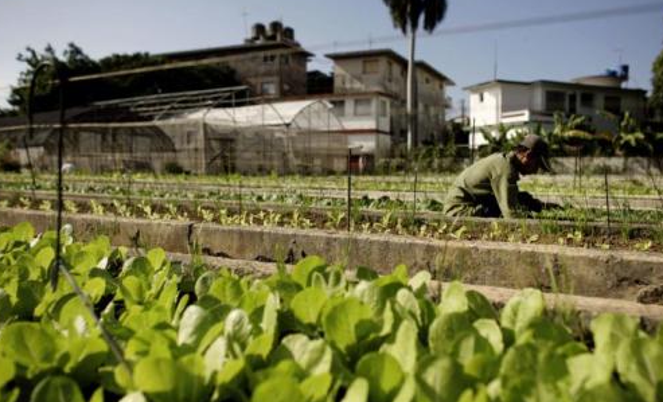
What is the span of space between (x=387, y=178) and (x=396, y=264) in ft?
40.7

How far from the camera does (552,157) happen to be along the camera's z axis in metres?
18.2

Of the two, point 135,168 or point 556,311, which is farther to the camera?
point 135,168

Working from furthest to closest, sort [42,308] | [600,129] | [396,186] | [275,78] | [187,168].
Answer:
[275,78] → [600,129] → [187,168] → [396,186] → [42,308]

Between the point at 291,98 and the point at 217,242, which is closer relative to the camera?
the point at 217,242

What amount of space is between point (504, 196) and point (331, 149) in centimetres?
1940

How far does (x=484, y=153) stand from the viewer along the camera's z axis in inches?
789

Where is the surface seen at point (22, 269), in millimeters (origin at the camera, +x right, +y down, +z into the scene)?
(-1332, 295, 1996)

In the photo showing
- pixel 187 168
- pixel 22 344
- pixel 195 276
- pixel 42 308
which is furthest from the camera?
pixel 187 168

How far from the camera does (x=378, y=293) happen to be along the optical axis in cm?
139

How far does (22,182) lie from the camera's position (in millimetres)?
11448

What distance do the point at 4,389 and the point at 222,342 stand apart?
21.4 inches

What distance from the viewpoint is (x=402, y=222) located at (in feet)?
13.6

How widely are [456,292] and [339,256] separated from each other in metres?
1.75

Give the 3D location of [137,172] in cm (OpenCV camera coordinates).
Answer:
(-834, -123, 1965)

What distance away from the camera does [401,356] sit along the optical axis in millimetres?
1049

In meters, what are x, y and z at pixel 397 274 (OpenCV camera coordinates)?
(0.24, 0.26, 1.57)

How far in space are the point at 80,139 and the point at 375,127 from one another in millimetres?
18034

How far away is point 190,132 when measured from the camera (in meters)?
21.6

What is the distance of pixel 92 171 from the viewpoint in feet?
70.3

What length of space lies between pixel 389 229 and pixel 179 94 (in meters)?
26.2

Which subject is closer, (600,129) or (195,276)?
(195,276)

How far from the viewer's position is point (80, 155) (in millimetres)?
21812
